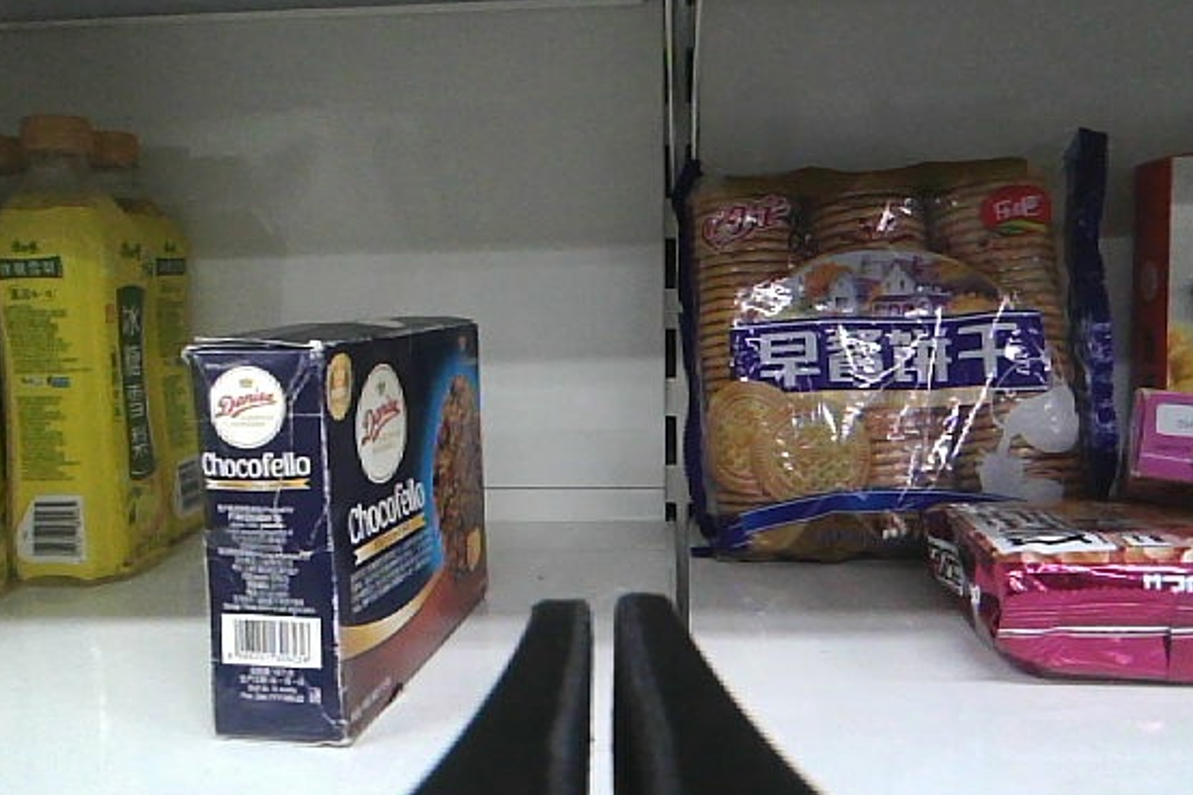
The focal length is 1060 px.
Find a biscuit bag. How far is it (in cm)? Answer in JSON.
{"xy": [881, 369], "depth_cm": 48.3}
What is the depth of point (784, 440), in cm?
48.5
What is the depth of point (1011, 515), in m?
0.40
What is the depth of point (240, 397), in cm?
30.5
